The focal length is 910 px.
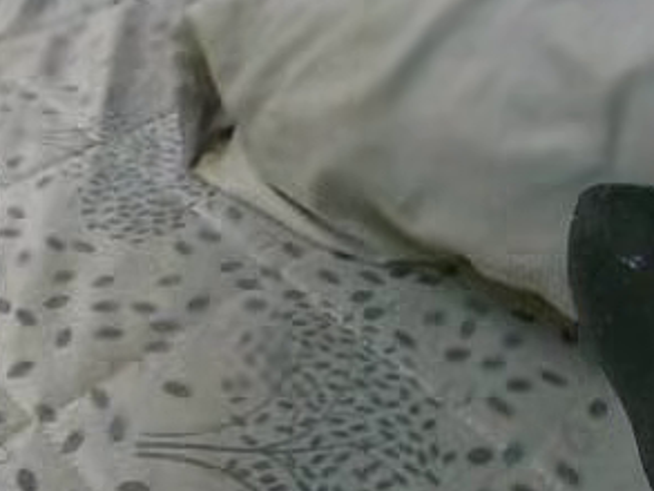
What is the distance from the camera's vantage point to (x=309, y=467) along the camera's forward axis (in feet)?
0.895

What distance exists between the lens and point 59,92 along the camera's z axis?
397mm

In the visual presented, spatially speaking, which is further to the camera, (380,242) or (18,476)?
(380,242)

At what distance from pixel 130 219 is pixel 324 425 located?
0.112m

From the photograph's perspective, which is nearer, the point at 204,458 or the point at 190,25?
the point at 204,458

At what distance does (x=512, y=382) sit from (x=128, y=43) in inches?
9.73

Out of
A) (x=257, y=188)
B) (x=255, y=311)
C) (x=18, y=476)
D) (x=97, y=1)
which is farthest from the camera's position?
(x=97, y=1)

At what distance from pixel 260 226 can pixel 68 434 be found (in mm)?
111

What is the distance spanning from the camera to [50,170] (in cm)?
35.6

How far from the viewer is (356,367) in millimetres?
302

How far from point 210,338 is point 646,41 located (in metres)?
0.160

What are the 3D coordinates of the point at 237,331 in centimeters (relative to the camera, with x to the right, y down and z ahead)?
(-3.0, 2.8, 30.7)

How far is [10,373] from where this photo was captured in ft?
0.925

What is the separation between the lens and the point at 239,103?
34.0 cm

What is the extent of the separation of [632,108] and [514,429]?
10.5 centimetres

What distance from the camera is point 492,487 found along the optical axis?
276 millimetres

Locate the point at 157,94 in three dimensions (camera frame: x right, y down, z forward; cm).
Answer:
(-7.7, -6.8, 40.4)

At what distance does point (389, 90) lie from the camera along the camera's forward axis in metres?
0.288

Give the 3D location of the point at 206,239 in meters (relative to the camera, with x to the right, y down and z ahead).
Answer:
(-0.045, -0.002, 0.337)

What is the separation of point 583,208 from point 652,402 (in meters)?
0.026

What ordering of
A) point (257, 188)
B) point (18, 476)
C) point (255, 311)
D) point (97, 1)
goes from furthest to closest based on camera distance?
point (97, 1)
point (257, 188)
point (255, 311)
point (18, 476)

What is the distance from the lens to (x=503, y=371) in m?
0.308

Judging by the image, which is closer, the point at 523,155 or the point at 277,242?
the point at 523,155
